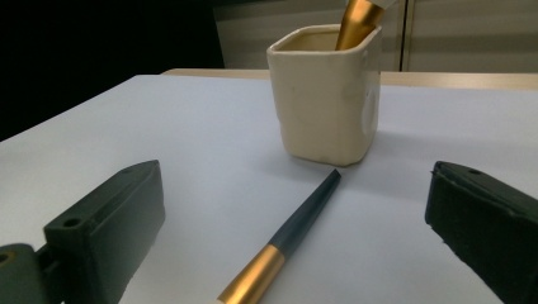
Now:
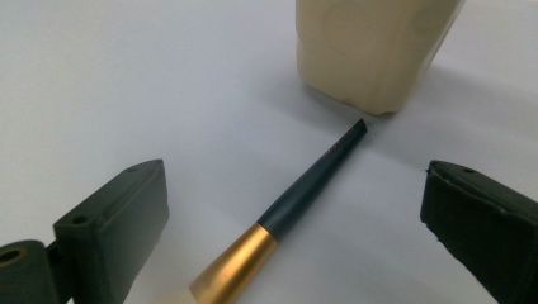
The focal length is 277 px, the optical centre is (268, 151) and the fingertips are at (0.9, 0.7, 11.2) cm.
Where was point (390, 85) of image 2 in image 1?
[346, 139]
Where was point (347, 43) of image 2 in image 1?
[310, 115]
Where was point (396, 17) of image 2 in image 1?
[333, 92]
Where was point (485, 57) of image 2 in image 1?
[416, 122]
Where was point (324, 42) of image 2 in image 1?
[296, 118]
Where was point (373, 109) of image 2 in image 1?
[342, 160]
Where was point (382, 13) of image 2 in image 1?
[325, 91]
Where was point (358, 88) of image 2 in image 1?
[326, 146]
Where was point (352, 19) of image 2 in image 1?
[309, 99]
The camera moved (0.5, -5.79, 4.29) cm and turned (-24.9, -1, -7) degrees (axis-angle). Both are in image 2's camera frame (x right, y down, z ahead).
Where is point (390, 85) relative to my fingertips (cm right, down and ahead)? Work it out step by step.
Same point in image 1: (346, 139)
Lens distortion: small
Without the rotation = (346, 139) rotated by (24.9, 1, 7) degrees = (370, 19)
Parallax in y = 19 − 85 = -66 px
Pixels from centre = 19 − 151 = -132 px
Depth = (focal length × move down − pixels from centre × move ahead) / parallax = (277 × (-5.79) − (-132) × 4.29) / (-66) = (-1603.83 − (-566.28)) / (-66) = -1037.55 / (-66) = 15.7 cm
Right of the camera = (x − centre x) × depth / focal length = (390 − 268) × 15.7 / 277 = 6.9 cm
Down from the camera = (y − centre y) × depth / focal length = (85 − 151) × 15.7 / 277 = -3.7 cm
Offset = (right, down, depth) − fingertips = (6.9, -3.7, 15.7) − (0.9, 0.7, 11.2) = (6.0, -4.4, 4.5) cm
Would closing now pinch that exact spot? no
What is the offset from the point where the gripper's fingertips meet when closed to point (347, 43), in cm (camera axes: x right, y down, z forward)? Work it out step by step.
Same point in image 1: (310, 115)
Lens distortion: small
Without the rotation = (310, 115) rotated by (24.9, 1, 7) degrees = (336, -17)
Parallax in y = -17 − 43 = -60 px
Pixels from centre = -17 − 151 = -168 px
Depth = (focal length × move down − pixels from centre × move ahead) / parallax = (277 × (-5.79) − (-168) × 4.29) / (-60) = (-1603.83 − (-720.72)) / (-60) = -883.11 / (-60) = 14.7 cm
Right of the camera = (x − centre x) × depth / focal length = (347 − 268) × 14.7 / 277 = 4.2 cm
Down from the camera = (y − centre y) × depth / focal length = (43 − 151) × 14.7 / 277 = -5.7 cm
Offset = (right, down, depth) − fingertips = (4.2, -5.7, 14.7) − (0.9, 0.7, 11.2) = (3.3, -6.4, 3.5) cm
Would closing now pinch that exact spot? no
